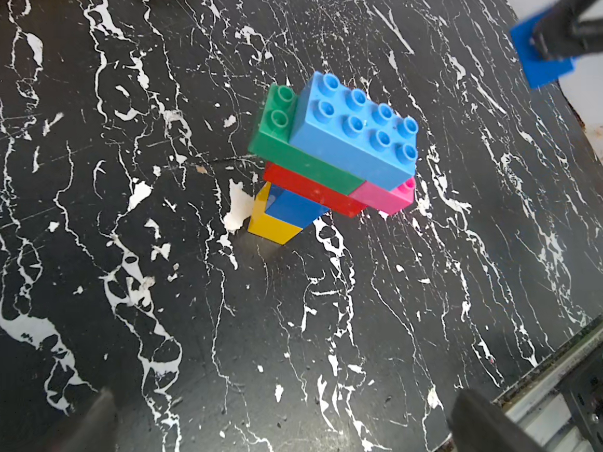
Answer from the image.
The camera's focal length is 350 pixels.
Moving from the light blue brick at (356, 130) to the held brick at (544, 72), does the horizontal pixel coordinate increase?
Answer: yes
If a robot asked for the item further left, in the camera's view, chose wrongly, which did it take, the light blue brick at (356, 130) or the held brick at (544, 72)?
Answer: the held brick
